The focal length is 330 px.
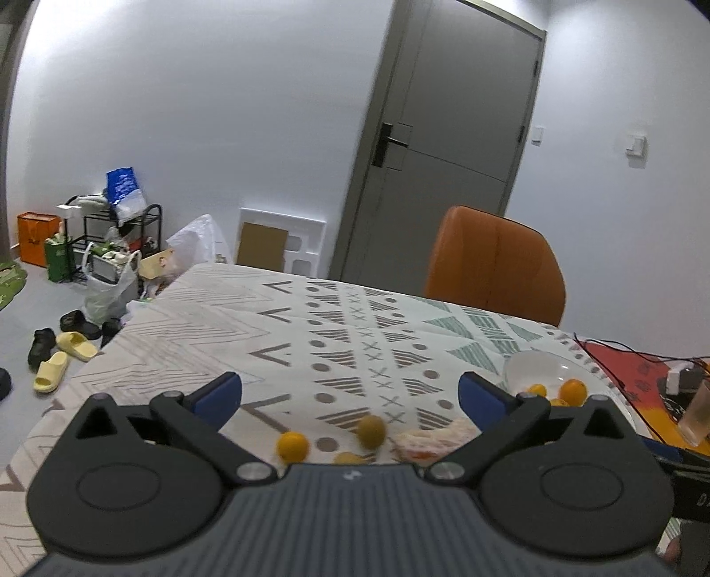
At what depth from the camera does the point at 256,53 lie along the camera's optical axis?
4.217 feet

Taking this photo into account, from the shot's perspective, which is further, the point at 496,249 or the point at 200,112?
the point at 200,112

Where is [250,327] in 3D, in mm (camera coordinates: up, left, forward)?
(-36, 118, 372)

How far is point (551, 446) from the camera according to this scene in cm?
6.0

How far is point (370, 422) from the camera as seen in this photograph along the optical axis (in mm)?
255

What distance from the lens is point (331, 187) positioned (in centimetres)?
163.1

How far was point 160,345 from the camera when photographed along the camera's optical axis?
0.970 feet

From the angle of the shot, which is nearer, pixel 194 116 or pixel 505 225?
pixel 505 225

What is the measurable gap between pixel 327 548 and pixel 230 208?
1.790 meters

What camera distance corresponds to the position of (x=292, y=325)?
396 millimetres

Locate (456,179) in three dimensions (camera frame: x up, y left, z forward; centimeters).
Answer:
(63.2, -56.3, 164.1)

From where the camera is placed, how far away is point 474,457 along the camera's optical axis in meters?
0.063

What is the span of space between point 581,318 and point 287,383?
4.035ft

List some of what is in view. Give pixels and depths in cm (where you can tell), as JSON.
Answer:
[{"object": "plastic cup", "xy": [696, 415]}, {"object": "orange chair", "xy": [495, 266], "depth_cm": 84.5}, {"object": "plate", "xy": [538, 368], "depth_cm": 38.1}]

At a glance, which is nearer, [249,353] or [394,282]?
[249,353]

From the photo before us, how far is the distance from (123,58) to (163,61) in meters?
0.304

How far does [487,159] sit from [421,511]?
189.1cm

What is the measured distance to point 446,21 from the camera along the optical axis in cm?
125.2
